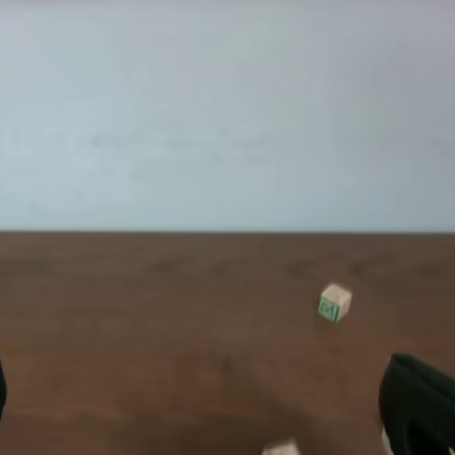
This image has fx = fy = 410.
Give your best guess for how wide the cube at pixel (x=335, y=296) is. [centimetres] Leave out the unit.
Answer: 3.7
